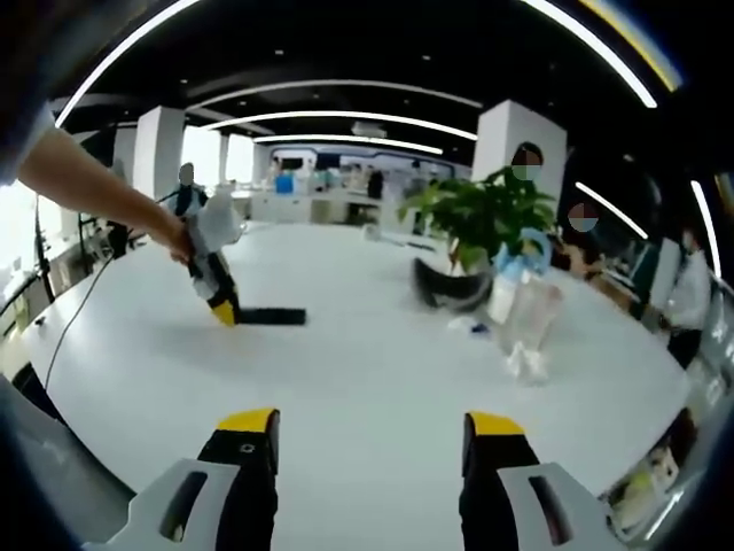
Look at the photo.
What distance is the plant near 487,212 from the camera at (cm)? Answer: 42.8 centimeters
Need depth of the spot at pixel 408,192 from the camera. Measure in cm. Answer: 321.0 centimeters
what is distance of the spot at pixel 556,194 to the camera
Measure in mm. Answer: 2199 millimeters
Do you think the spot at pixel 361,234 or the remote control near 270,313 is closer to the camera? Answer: the remote control near 270,313
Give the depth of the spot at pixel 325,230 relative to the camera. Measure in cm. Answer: 101.8 centimeters
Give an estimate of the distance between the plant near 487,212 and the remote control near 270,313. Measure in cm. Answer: 45.6 centimeters
